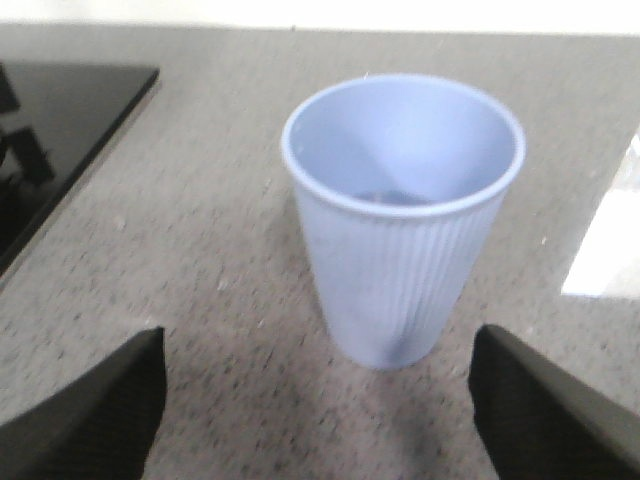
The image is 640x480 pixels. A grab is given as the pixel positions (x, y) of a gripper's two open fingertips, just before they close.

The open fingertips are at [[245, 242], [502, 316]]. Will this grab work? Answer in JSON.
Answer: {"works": false, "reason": "slips"}

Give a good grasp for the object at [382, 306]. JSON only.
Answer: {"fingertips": [[263, 214], [508, 270]]}

